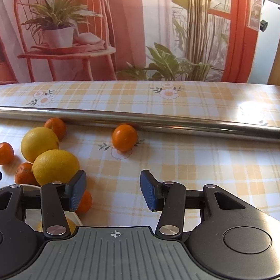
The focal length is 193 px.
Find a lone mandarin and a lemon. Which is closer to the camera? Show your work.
Lone mandarin: at (124, 138), depth ≈ 26.7 cm
Lemon: at (55, 167), depth ≈ 22.0 cm
Compare the depths: 22.0 < 26.7
Answer: lemon
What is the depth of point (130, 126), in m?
0.294
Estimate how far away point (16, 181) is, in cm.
23.4
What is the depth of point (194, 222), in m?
0.188
